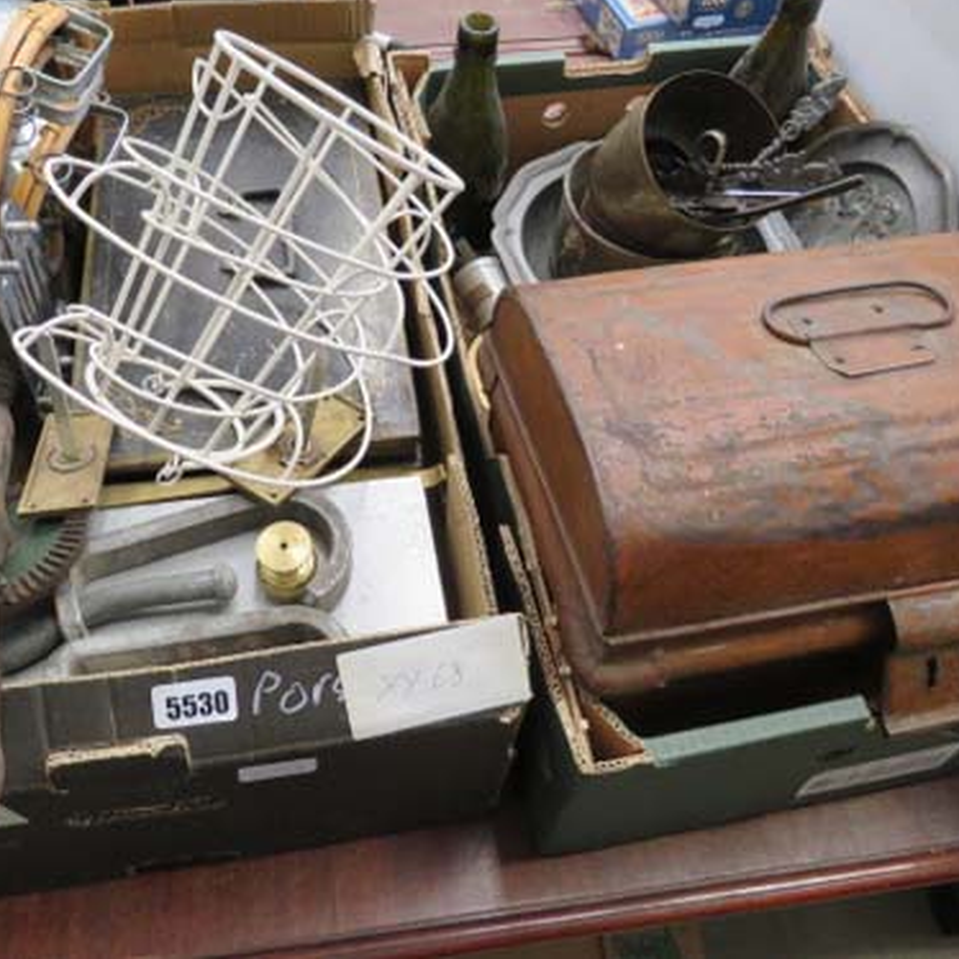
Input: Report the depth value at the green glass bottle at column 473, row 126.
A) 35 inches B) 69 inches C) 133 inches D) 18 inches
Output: A
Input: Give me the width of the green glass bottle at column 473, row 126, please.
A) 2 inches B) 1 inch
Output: A
